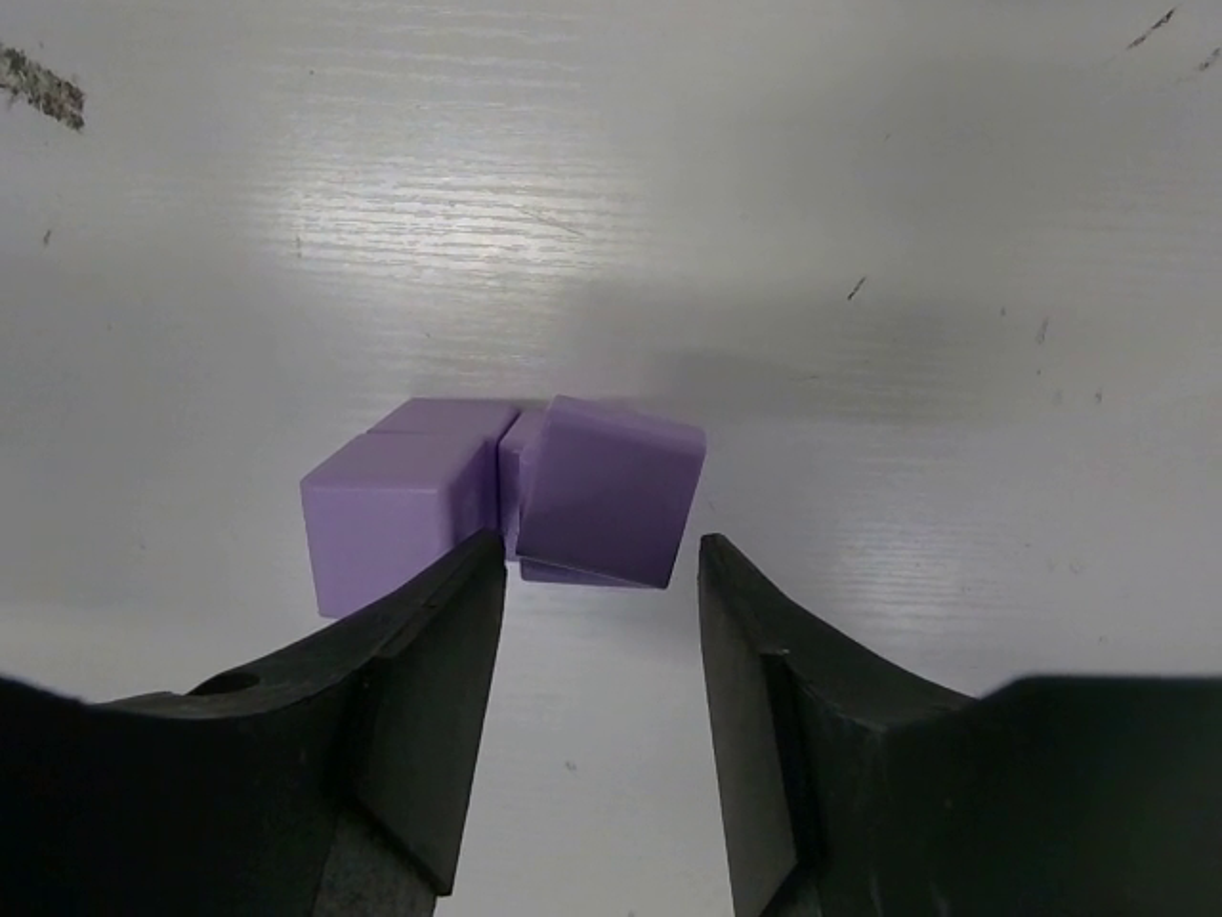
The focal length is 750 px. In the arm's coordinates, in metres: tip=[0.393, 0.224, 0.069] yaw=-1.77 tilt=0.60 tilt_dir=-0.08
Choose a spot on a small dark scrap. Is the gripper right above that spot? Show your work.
Small dark scrap: pixel (62, 96)
Where the gripper would land: (598, 549)
Gap right in the picture ≈ -0.134 m
Gap up in the picture ≈ 0.092 m
Picture right, in the arm's axes = (cos(yaw), sin(yaw)) = (cos(-1.77), sin(-1.77)) = (-0.198, -0.980)
Picture up, in the arm's axes = (-sin(yaw), cos(yaw)) = (0.980, -0.198)
Move = gap right * picture right + gap up * picture up = -0.134 * (-0.198, -0.980) + 0.092 * (0.980, -0.198) = (0.117, 0.113) m
Goal = tip + move = (0.393, 0.224) + (0.117, 0.113) = (0.510, 0.337) m
Length of the move = sqrt(0.117^2 + 0.113^2) = 0.163 m
Lined up (within 0.02 m)? 0.163 >= 0.02, so no
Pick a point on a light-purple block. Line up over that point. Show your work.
Light-purple block: pixel (613, 469)
Where the gripper would land: (598, 549)
Gap right in the picture ≈ 0.004 m
Gap up in the picture ≈ 0.019 m
Picture right, in the arm's axes = (cos(yaw), sin(yaw)) = (cos(-1.77), sin(-1.77)) = (-0.198, -0.980)
Picture up, in the arm's axes = (-sin(yaw), cos(yaw)) = (0.980, -0.198)
Move = gap right * picture right + gap up * picture up = 0.004 * (-0.198, -0.980) + 0.019 * (0.980, -0.198) = (0.018, -0.008) m
Goal = tip + move = (0.393, 0.224) + (0.018, -0.008) = (0.411, 0.216) m
Length of the move = sqrt(0.018^2 + (-0.008)^2) = 0.01970 m
Already lined up (within 0.02 m)? 0.01970 < 0.02, so yes
